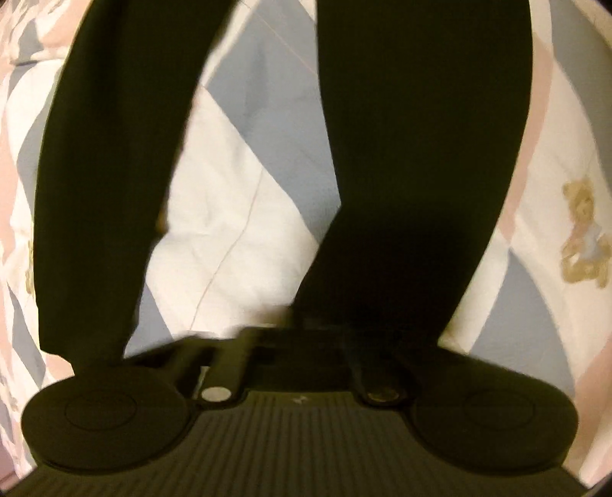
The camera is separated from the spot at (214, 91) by 17.3 cm.
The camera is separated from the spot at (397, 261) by 15.8 cm.
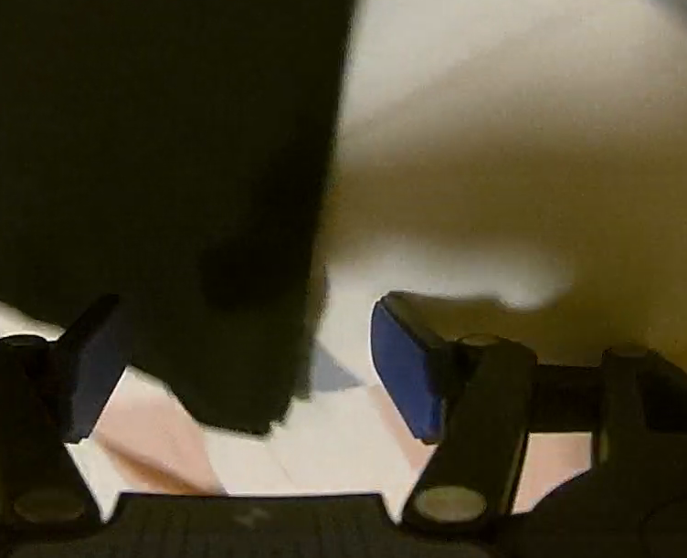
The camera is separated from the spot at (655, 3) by 8.5 cm.
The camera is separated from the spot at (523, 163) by 11.0 cm.
